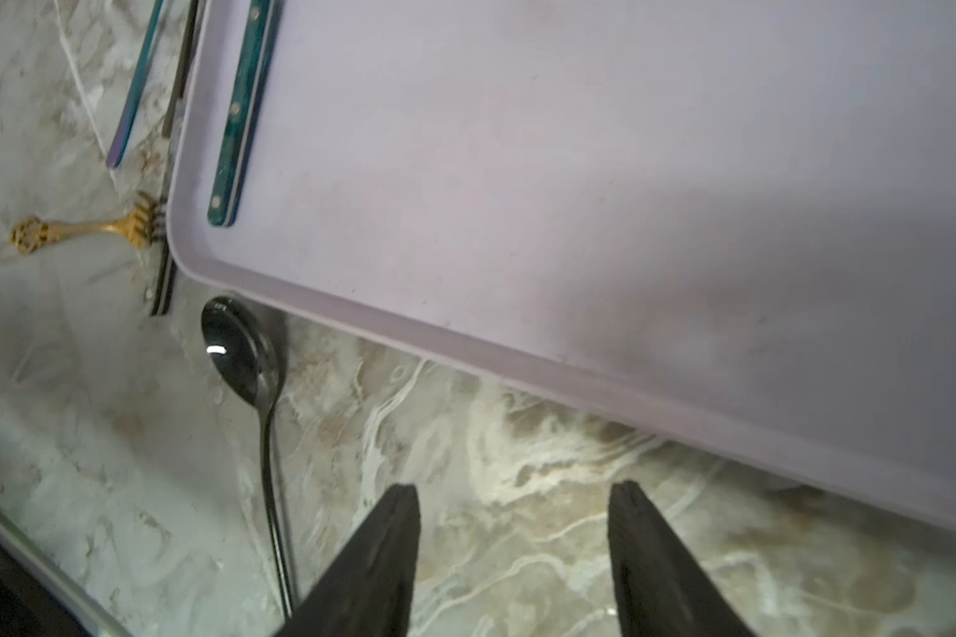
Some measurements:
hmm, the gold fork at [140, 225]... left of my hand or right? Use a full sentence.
Aligning the TCP with the gold fork at [140, 225] requires a shift to the left.
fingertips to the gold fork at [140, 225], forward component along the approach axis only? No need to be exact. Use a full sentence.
In the pointing direction, the distance still to close between the jaws and the gold fork at [140, 225] is 7 in.
